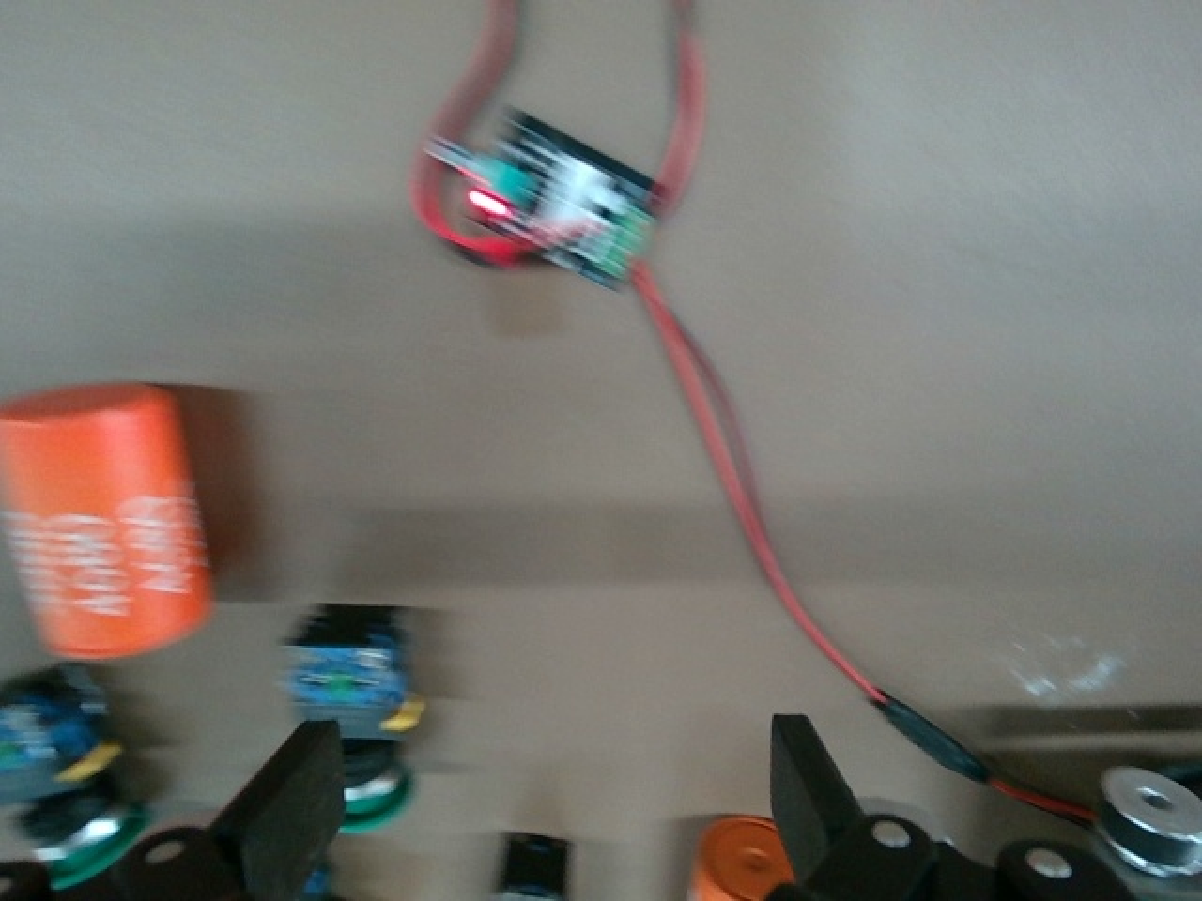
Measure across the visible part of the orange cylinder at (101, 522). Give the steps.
Real size ≈ 8.9 cm
Endpoints: (76, 387), (127, 655)
Apparent size = √((127 - 76)² + (655 - 387)²) = 273 px
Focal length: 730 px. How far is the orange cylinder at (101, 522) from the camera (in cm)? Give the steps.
Depth = focal length × real size / apparent size = 730 × 8.9 / 273 = 23.8 cm
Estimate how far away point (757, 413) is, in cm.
24.6
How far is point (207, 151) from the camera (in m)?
0.220
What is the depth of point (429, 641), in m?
0.279
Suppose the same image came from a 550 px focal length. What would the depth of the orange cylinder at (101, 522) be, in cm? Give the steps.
Depth = focal length × real size / apparent size = 550 × 8.9 / 273 = 17.9 cm
